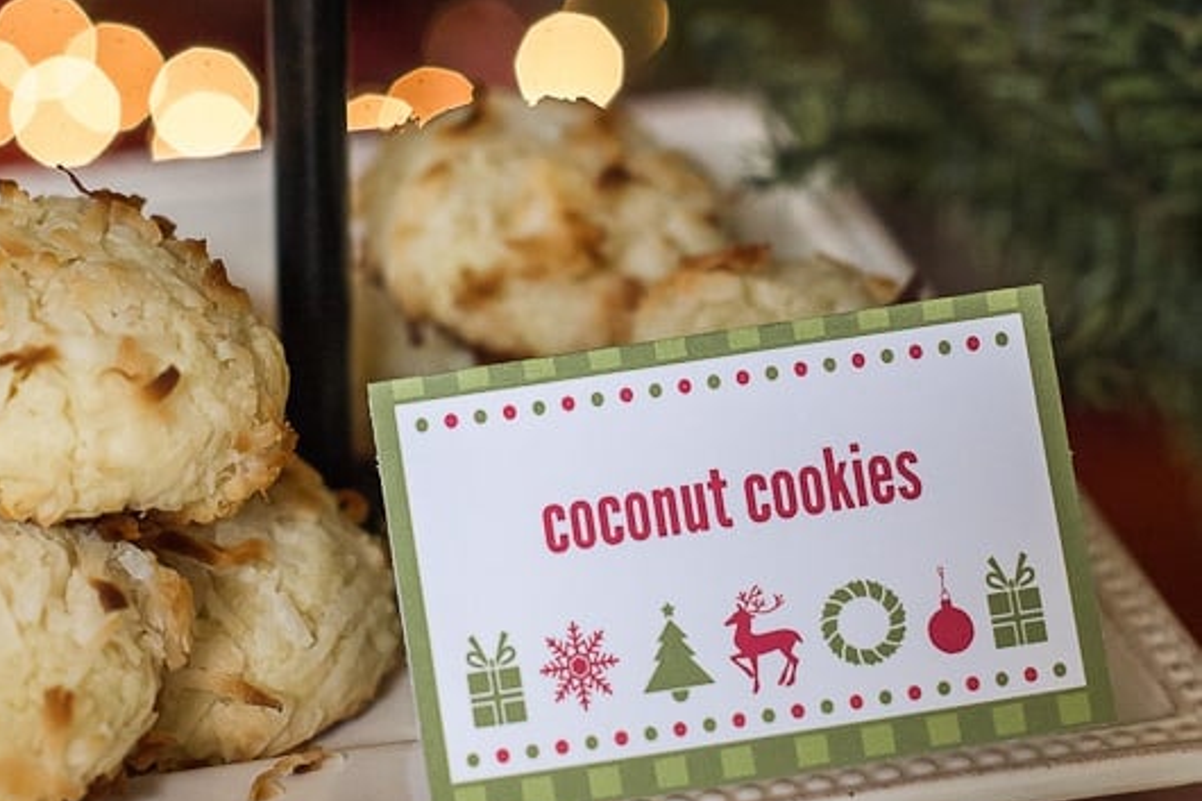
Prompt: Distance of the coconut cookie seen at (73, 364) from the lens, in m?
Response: 0.361m.

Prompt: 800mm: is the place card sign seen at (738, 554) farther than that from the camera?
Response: no

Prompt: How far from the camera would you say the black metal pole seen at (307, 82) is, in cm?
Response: It's roughly 39.3cm from the lens.

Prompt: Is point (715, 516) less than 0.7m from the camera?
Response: yes

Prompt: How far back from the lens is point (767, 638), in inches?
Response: Maybe 14.7in.

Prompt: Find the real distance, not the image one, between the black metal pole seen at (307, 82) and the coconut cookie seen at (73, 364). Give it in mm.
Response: That's roughly 56mm.

